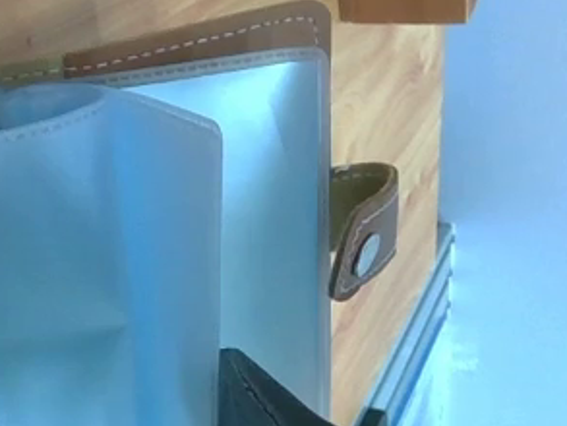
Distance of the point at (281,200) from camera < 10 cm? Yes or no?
no
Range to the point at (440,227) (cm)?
67.6
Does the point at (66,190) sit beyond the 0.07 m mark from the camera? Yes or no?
yes
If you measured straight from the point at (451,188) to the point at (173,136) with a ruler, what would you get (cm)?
55.3
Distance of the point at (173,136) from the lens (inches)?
5.4
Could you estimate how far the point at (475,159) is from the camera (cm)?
65.5
